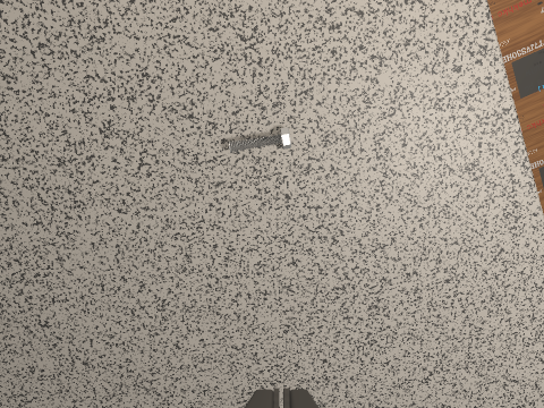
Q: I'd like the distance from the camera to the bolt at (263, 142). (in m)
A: ~0.284 metres
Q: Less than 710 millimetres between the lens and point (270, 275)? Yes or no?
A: yes
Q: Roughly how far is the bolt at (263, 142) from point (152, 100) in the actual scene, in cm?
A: ~7.8 centimetres
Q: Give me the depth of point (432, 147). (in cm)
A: ~29.7 centimetres
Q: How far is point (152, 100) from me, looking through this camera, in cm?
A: ~28.3 centimetres
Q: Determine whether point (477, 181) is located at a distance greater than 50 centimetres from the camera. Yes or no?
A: no
